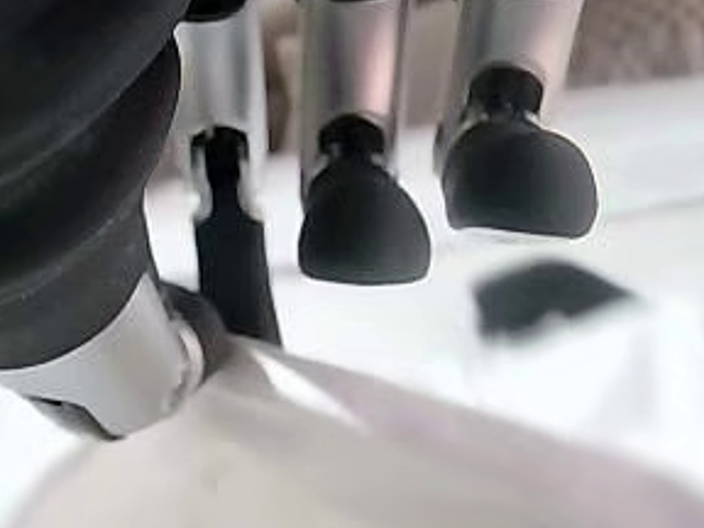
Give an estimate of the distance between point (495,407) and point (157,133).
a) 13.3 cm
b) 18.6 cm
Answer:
b
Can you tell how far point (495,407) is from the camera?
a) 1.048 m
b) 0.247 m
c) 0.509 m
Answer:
b
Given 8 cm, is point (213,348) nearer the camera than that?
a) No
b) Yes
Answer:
a
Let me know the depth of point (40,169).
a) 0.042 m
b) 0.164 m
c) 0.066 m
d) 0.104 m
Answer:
c
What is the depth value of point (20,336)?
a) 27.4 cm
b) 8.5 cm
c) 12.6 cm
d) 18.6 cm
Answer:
b
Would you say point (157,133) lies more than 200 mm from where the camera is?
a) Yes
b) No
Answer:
b
